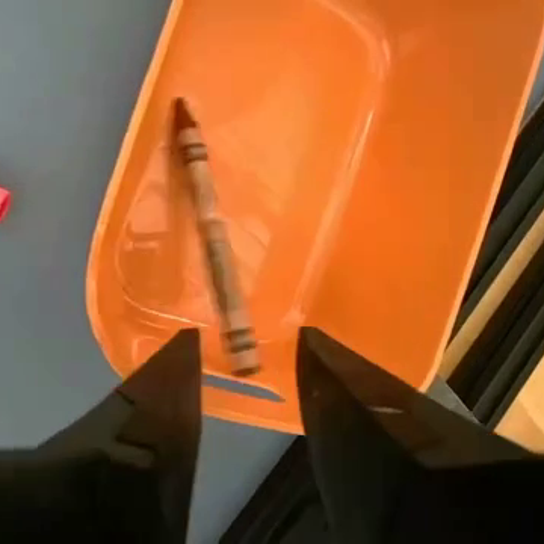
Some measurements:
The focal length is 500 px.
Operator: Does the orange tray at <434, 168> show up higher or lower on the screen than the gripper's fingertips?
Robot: Higher.
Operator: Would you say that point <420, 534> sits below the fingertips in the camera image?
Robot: Yep.
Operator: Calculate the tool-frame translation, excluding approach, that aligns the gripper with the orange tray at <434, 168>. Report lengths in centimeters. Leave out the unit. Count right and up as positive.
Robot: [6.5, 2.9]
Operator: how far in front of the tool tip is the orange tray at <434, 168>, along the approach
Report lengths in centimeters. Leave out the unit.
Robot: 6.9
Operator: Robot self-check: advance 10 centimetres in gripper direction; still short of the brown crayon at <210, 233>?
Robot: Nope.
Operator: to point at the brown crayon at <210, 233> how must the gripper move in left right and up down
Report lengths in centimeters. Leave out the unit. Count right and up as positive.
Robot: [-0.9, 0.9]
